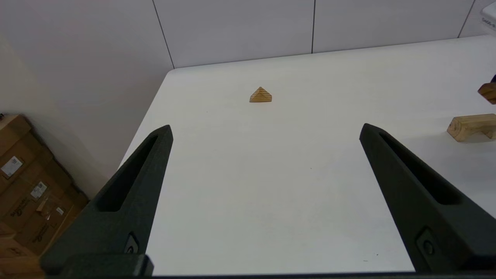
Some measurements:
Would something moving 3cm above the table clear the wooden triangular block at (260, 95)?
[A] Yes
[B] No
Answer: A
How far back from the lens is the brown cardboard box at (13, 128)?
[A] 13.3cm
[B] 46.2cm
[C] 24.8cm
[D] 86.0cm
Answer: D
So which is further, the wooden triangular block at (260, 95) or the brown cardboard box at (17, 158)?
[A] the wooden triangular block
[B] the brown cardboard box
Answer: B
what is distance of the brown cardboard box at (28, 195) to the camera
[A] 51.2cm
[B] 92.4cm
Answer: B
